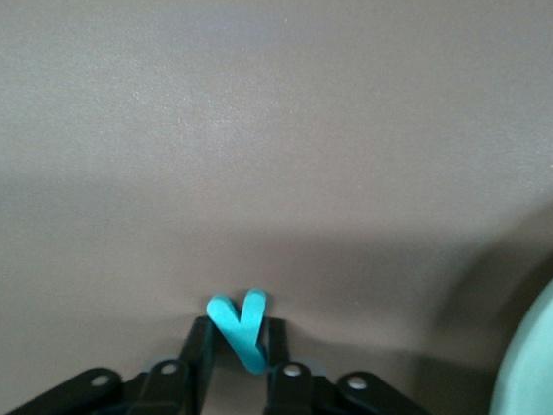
Depth estimate for the green plate at [549, 370], please.
A: 3.6 inches
B: 5.8 inches
C: 2.3 inches
D: 9.1 inches
-> B
So is the spot at [76, 11] further from the camera than 2.7 inches, would you say?
A: No
B: Yes
-> B
How much distance lies between the spot at [24, 97] and the green plate at [549, 370], point to point?
A: 9.3 inches
B: 26.7 inches
C: 5.5 inches
D: 15.7 inches
-> A
distance camera the spot at [290, 194]
A: 6.1 inches
B: 42.0 inches
C: 11.6 inches
D: 22.1 inches
-> A
Camera-to-spot at [24, 97] range?
A: 10.0 inches
B: 6.1 inches
-> B
does the spot at [350, 222] exceed 10 inches in distance from the camera
A: No
B: Yes
-> A
